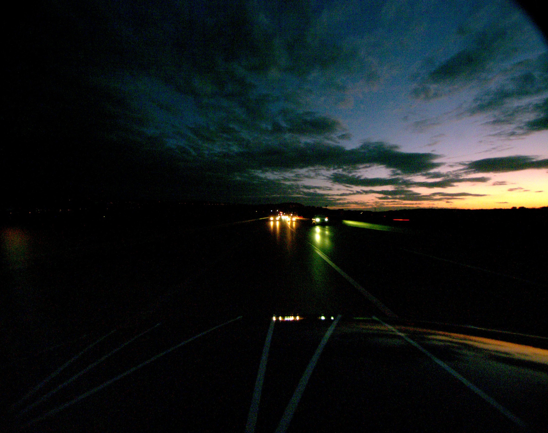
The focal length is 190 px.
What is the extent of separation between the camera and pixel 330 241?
38.5 feet

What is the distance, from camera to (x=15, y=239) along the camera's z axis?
69.8 ft

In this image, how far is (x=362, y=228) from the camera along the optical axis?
856 inches

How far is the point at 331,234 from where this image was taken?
15.5 metres

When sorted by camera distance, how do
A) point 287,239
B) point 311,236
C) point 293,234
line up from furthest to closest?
point 293,234 > point 311,236 > point 287,239

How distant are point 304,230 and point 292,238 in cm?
666

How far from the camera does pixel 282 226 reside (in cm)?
2746

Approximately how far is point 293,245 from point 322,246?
1.60 m

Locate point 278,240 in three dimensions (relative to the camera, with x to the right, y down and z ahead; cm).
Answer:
(25, 147, 1324)

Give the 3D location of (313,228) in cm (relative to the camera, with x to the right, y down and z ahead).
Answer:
(450, 118, 2266)

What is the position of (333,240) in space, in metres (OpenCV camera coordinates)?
(3.77, 1.39, 12.32)

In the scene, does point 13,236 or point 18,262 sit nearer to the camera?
point 18,262

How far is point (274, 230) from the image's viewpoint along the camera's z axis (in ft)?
69.8

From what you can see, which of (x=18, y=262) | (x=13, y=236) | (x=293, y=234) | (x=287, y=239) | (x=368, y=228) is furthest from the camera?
(x=13, y=236)

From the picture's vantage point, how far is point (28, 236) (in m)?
23.8

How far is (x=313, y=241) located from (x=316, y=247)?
7.54 ft

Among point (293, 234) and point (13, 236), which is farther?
point (13, 236)

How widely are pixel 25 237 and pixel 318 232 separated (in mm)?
33941

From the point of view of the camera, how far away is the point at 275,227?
1054 inches

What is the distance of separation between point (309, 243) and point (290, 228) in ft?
42.3

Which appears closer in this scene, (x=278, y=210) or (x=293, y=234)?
(x=293, y=234)

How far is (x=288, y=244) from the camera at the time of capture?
11.2 metres

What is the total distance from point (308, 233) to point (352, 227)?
8.61 m
